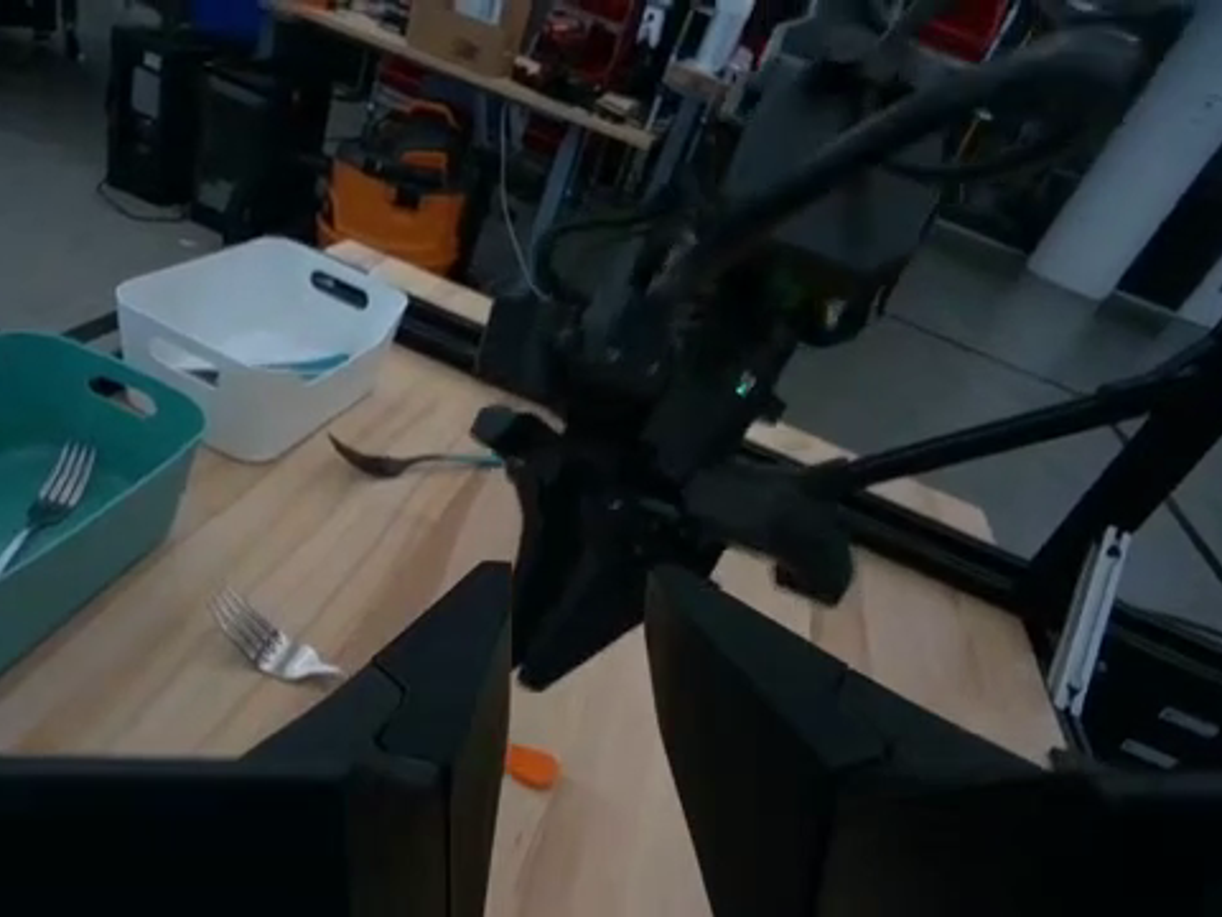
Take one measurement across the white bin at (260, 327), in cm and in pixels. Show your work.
Real size ≈ 18.4 cm
Edges: (126, 283), (363, 395)
Size in the image = sqrt((363 - 126)^2 + (395 - 283)^2) = 262 px
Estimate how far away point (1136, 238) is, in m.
4.66
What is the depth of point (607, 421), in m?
0.30
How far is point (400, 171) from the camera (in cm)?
255.1
